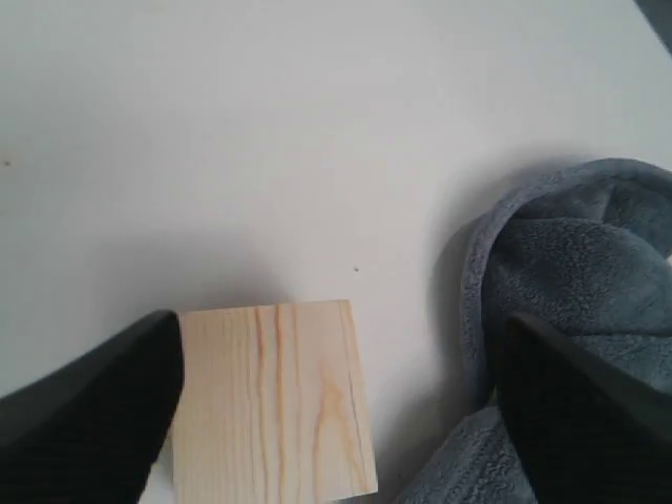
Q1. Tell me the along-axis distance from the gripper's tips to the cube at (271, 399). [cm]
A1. 7.3 cm

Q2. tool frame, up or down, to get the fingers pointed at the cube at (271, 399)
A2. down

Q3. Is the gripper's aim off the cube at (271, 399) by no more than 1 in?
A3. nope

